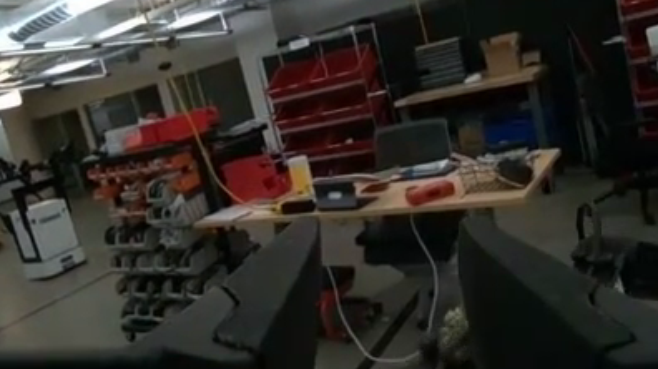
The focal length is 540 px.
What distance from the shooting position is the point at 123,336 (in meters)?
3.825

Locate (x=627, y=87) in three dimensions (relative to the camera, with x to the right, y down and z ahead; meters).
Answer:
(2.450, -0.798, 4.292)

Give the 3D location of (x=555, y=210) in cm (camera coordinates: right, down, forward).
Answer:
(172.3, 19.3, 405.0)

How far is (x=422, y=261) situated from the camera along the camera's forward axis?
2.827 m

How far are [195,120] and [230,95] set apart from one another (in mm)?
2980

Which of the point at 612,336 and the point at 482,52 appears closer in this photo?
the point at 612,336

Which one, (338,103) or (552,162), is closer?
(552,162)

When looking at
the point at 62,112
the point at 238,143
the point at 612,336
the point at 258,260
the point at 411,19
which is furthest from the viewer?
the point at 62,112

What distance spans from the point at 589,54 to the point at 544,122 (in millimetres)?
680

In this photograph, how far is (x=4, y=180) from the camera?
5.856 metres

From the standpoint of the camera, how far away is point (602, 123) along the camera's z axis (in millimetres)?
4208

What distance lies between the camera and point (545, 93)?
15.474ft

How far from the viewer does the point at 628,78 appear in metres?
4.280

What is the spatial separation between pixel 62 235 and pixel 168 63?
2.144 metres

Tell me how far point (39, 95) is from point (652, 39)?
6.001 metres

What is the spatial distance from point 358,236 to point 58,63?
456.8 cm

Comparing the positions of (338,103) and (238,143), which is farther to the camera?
(338,103)

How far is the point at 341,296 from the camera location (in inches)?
123.21

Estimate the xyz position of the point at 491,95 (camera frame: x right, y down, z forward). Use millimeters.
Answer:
(1500, -825, 4898)

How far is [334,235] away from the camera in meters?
3.831

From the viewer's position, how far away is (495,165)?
7.917ft

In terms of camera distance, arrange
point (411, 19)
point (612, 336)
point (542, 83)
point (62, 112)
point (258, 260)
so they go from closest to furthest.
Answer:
point (612, 336)
point (258, 260)
point (542, 83)
point (411, 19)
point (62, 112)

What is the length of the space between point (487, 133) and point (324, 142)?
5.481 ft
